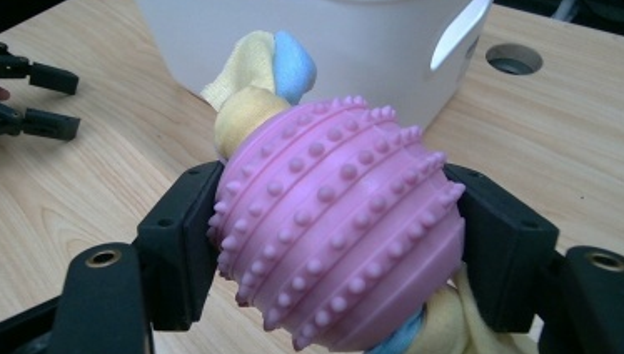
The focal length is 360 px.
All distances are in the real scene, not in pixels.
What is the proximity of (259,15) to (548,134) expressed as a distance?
24.3cm

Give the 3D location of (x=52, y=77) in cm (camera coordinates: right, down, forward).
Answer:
(-25.7, -9.8, 34.6)

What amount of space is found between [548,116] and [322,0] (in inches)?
9.44

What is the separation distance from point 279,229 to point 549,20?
44.2 cm

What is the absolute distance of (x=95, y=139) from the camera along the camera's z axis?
0.325m

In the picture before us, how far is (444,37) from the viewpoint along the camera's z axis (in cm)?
23.8

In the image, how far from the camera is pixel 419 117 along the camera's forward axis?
251mm

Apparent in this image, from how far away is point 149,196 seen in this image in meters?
0.282

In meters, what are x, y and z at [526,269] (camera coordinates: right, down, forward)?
(0.041, 0.018, 0.070)

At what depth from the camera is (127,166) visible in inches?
11.91

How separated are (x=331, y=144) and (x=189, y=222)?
0.032m

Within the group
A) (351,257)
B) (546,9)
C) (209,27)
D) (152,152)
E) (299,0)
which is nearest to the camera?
(351,257)

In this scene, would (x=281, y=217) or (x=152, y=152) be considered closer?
(x=281, y=217)

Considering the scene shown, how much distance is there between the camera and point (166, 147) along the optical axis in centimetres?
31.2

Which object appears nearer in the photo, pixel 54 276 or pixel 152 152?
pixel 54 276

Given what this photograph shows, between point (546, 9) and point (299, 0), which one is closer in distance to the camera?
point (299, 0)

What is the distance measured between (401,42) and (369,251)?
13.4 centimetres

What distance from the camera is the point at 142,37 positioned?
1.380 ft

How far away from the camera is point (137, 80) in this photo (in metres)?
0.372

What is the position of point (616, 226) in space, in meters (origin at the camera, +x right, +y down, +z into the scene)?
(0.199, 0.032, 0.243)

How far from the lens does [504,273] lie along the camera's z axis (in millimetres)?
71

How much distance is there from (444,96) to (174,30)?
21.0 cm

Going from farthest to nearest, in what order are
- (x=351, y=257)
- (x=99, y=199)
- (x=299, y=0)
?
(x=99, y=199) → (x=299, y=0) → (x=351, y=257)
